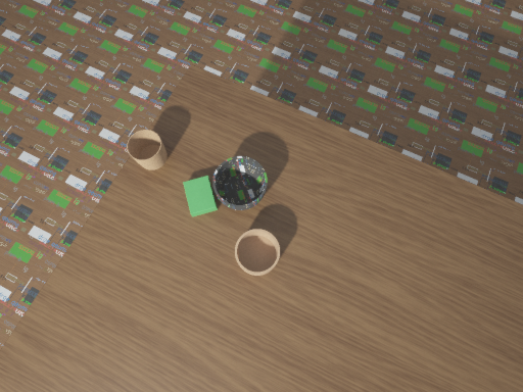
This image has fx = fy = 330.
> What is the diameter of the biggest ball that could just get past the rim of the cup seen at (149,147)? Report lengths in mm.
65 mm
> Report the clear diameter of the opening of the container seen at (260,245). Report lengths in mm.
76 mm
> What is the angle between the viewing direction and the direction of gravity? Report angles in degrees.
18 deg
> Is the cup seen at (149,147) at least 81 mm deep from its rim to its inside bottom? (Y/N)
N
